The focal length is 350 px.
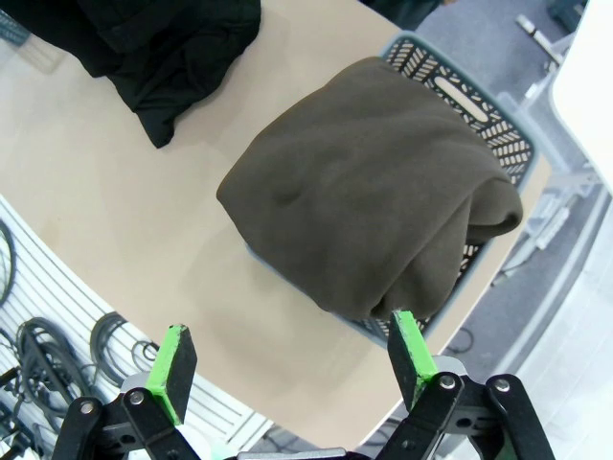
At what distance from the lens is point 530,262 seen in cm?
139.4

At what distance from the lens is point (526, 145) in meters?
0.357

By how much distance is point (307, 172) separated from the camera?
263 mm

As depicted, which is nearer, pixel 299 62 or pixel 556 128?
pixel 299 62

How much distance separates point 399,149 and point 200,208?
30.2 cm

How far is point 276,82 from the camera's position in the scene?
17.83 inches

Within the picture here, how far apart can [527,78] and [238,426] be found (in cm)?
185.6

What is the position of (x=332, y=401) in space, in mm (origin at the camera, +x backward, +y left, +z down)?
(-484, -39, 242)

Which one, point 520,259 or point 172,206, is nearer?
point 172,206

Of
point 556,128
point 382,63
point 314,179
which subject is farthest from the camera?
point 556,128

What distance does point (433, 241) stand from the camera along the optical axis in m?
0.225

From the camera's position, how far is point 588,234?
4.598 ft

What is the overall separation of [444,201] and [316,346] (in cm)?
31.8

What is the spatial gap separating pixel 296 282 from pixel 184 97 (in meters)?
0.284

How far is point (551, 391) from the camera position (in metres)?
1.121

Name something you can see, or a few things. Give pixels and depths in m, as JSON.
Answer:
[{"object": "brown garment", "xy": [374, 192], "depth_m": 0.241}]

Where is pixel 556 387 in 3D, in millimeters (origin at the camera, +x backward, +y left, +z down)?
(-1104, -1055, 626)

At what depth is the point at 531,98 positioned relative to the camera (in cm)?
123.8
